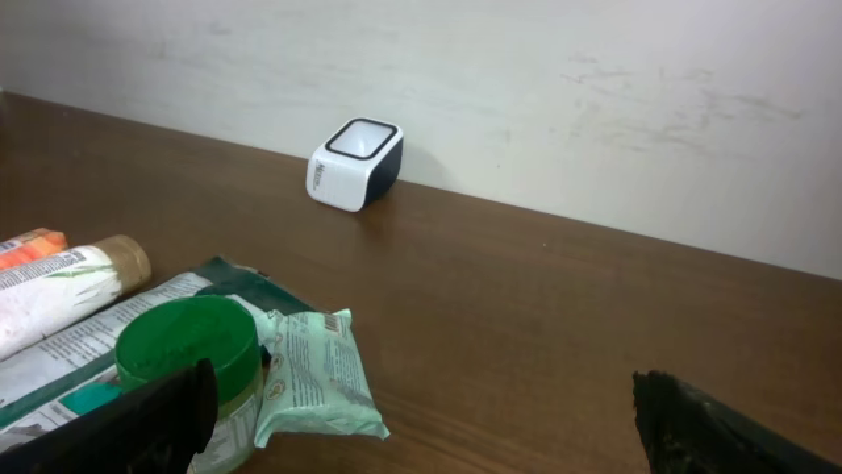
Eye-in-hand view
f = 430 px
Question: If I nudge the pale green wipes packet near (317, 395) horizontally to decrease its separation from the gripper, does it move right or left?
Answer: right

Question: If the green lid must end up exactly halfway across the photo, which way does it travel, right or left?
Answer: right

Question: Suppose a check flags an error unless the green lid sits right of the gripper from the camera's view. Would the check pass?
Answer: no

